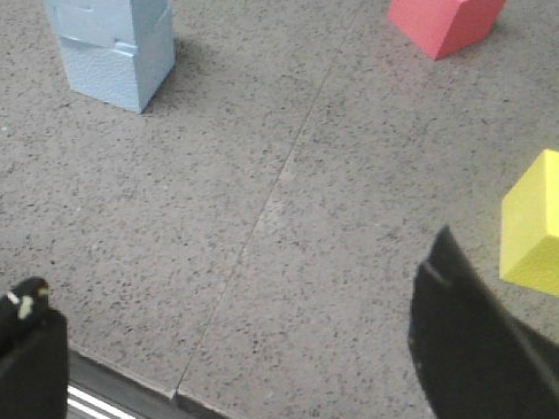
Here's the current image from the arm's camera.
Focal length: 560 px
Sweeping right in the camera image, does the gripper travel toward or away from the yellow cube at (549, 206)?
toward
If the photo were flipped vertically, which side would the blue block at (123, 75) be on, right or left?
left
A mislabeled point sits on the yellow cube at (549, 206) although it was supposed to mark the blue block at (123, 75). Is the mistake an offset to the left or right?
right
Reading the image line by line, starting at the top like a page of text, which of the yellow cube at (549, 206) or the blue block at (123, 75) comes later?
the yellow cube
